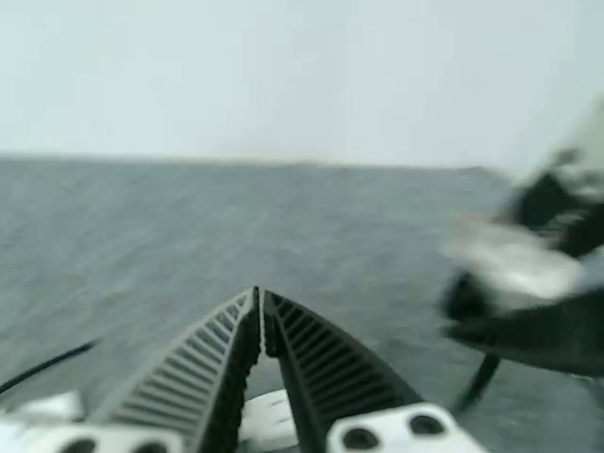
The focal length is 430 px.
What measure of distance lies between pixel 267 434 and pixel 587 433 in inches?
10.61

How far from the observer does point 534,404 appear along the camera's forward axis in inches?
12.97

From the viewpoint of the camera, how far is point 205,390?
0.273ft

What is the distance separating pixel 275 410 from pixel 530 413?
0.20 meters

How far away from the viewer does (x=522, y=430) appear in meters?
0.31

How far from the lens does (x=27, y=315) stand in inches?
10.94

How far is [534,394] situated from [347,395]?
0.33 meters

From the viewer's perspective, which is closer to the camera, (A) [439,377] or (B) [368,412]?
(B) [368,412]

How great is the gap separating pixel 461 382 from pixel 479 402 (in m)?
0.02

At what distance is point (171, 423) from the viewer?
0.07m

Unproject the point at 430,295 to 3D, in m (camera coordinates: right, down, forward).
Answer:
(0.117, 0.062, 0.366)

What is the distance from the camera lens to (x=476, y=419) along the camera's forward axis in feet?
0.98

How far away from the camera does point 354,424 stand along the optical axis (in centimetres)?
7.0

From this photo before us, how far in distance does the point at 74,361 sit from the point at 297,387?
0.23 m

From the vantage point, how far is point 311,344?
9.6cm

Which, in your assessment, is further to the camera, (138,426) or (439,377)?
(439,377)

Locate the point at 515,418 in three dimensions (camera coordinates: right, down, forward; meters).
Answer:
(0.162, 0.142, 0.313)

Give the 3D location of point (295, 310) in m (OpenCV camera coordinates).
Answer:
(0.001, 0.023, 0.111)

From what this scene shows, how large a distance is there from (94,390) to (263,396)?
9.9cm

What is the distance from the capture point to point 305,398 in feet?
0.26
